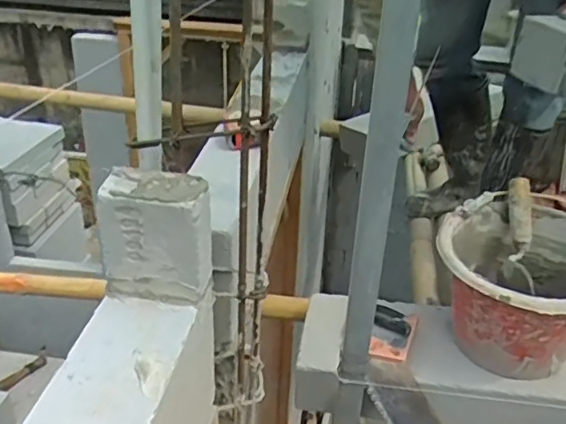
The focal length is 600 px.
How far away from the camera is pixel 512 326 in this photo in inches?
34.36

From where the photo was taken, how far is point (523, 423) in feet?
3.01

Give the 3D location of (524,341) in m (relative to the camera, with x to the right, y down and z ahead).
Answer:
(0.361, 0.193, 0.890)

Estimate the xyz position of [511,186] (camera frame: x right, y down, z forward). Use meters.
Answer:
(0.391, -0.045, 1.021)

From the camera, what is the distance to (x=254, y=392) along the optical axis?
2.655ft

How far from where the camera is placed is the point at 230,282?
0.77 meters

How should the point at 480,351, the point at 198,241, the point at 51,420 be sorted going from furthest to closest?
the point at 480,351, the point at 198,241, the point at 51,420

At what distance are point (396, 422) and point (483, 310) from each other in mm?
211

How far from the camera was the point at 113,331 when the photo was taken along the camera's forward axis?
0.58 metres

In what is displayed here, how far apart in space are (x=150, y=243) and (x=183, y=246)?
3.4cm

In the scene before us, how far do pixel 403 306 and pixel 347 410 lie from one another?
0.700ft

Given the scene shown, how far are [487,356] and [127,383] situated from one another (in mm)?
636

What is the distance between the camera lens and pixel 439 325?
3.463 feet

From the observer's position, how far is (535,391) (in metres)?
0.93

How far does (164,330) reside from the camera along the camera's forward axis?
592 millimetres

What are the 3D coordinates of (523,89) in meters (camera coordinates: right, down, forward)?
(0.457, -0.234, 1.134)

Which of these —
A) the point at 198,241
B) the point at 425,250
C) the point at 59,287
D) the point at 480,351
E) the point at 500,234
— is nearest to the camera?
the point at 198,241

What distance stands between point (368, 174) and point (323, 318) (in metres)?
0.39

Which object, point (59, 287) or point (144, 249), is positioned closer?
point (144, 249)

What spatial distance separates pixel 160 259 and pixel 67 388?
0.476 feet

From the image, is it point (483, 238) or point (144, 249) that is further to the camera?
point (483, 238)

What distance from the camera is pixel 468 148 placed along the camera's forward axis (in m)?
1.57

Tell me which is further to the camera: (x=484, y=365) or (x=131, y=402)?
(x=484, y=365)
